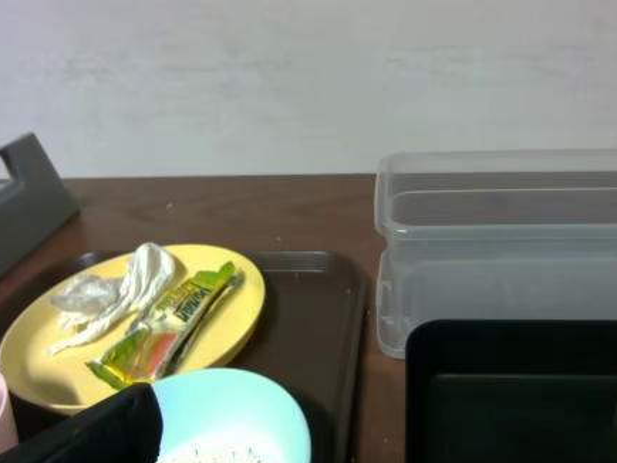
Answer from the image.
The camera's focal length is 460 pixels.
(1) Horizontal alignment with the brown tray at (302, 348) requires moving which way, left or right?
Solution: left
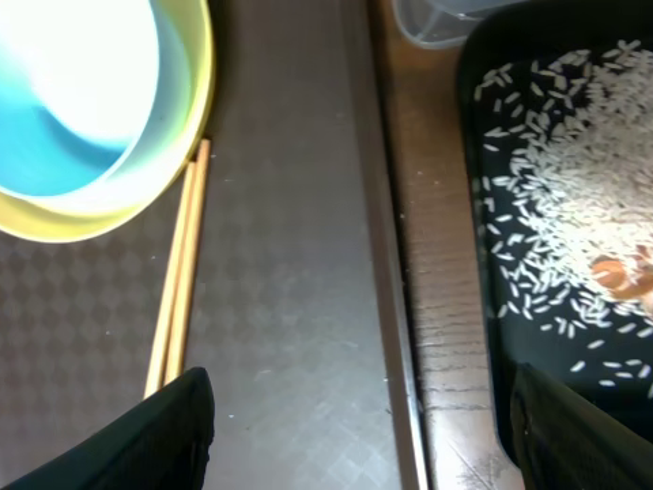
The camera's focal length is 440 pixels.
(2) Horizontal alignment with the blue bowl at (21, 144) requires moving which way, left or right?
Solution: left
